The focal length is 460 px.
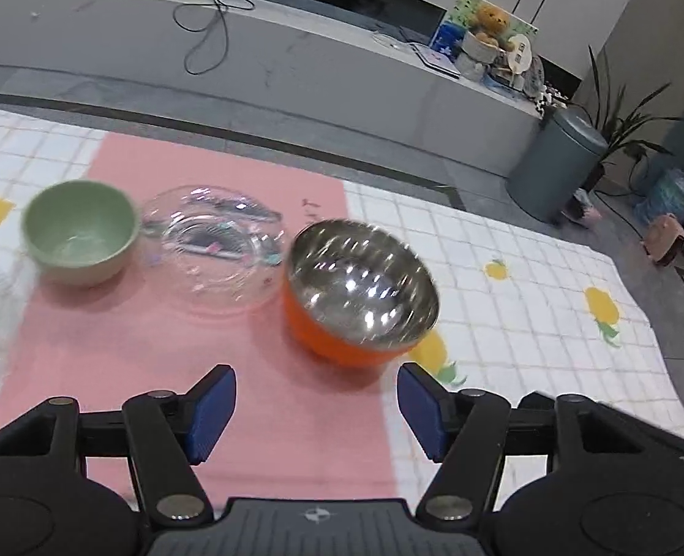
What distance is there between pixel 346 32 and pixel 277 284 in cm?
124.9

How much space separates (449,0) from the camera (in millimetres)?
1402

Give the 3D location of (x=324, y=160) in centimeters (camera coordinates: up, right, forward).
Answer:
(34.3, -5.0, 131.6)

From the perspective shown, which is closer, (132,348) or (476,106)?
(132,348)

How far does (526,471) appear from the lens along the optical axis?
1.179 feet

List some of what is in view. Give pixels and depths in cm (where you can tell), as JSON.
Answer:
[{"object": "green bowl", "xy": [80, 231], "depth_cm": 33.0}, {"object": "long TV bench", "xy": [253, 39], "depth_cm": 122.2}, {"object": "pink runner", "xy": [203, 345], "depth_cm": 33.2}, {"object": "clear glass dish", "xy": [212, 248]}]

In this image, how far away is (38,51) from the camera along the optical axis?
1.09 metres

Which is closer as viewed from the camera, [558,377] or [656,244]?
[558,377]

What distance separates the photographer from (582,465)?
2.61 inches

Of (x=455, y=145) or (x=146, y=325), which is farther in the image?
(x=455, y=145)

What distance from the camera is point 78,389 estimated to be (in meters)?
0.27

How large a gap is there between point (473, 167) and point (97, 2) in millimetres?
1429

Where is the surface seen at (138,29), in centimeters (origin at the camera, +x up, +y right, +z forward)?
(73.9, -59.9, 112.0)

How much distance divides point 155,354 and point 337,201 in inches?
11.10

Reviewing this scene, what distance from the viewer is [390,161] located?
1.46 m

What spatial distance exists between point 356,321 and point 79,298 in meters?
0.22

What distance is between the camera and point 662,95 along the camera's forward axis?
1686 millimetres

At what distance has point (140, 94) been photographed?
4.022 feet
